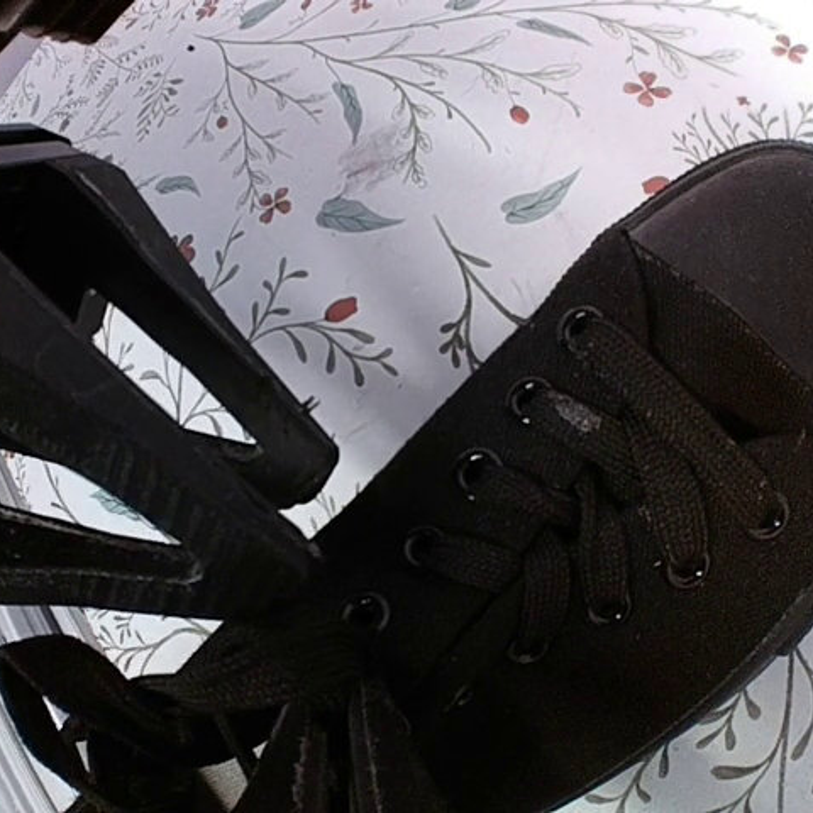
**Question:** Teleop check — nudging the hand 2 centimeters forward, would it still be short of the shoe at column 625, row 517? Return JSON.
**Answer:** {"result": false}

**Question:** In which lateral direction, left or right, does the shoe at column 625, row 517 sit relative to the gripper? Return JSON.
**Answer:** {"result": "right"}

